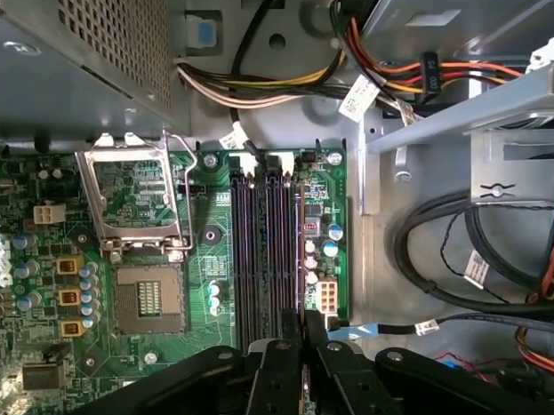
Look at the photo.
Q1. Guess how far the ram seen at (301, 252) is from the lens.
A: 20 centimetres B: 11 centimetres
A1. A

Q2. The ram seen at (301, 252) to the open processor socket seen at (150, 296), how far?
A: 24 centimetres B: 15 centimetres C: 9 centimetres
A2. C

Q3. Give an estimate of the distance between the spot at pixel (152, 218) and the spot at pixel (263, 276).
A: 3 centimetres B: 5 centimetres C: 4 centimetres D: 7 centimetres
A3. D

